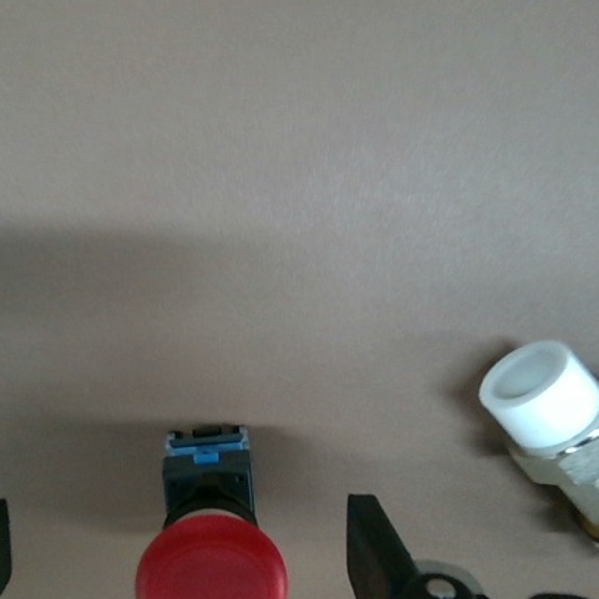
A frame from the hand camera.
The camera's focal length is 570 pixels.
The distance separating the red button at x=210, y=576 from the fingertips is 22 mm.
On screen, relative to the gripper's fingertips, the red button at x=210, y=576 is lower.
